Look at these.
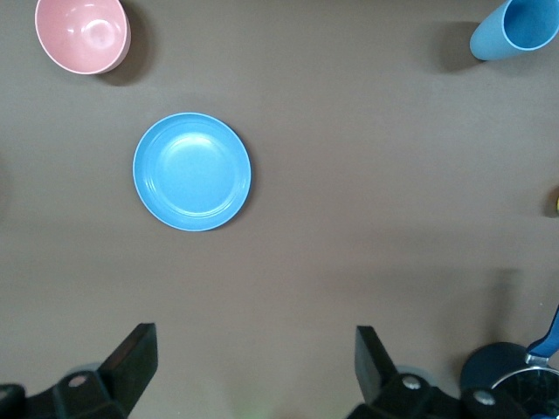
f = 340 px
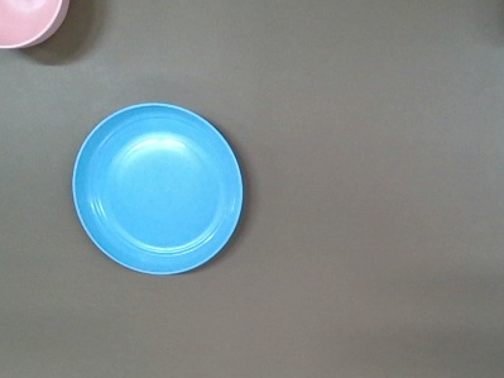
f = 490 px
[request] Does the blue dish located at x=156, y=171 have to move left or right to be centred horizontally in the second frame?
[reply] right
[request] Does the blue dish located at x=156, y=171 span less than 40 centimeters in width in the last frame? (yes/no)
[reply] yes
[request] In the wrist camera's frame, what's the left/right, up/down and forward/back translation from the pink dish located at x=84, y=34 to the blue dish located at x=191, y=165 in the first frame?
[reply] 16.1 centimeters to the right, 20.7 centimeters down and 4.3 centimeters forward
